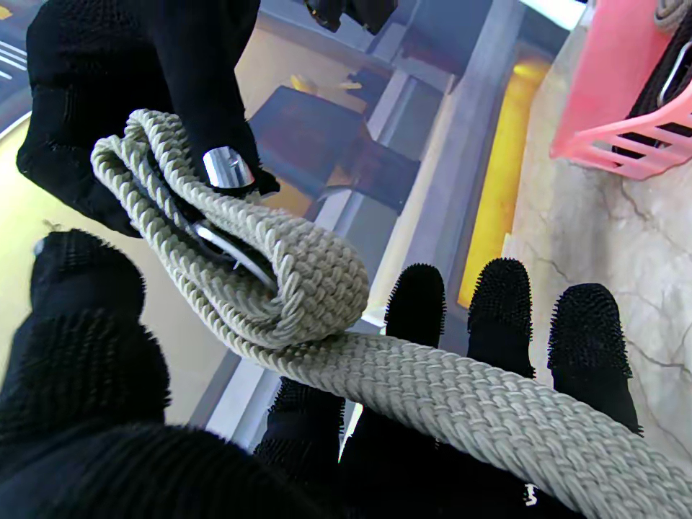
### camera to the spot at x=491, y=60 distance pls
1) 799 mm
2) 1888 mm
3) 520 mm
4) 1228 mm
1

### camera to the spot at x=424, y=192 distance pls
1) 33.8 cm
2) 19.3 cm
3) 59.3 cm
3

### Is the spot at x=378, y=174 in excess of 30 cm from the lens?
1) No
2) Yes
2

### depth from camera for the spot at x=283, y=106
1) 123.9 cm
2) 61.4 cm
2

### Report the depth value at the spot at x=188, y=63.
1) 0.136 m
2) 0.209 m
1

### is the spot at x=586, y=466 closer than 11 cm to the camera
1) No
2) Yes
2

